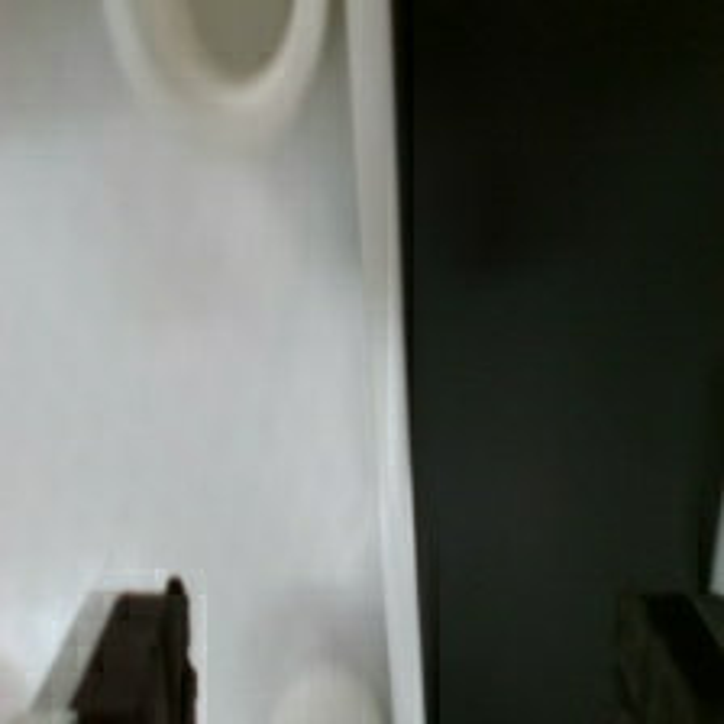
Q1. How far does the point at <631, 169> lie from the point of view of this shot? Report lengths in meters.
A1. 0.115

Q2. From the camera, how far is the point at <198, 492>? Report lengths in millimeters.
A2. 128

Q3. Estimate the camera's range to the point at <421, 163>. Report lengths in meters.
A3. 0.113

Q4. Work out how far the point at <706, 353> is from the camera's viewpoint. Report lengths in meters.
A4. 0.125

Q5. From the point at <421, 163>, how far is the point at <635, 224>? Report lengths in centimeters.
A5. 5.0

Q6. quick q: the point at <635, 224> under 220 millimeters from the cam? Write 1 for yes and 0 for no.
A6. 1

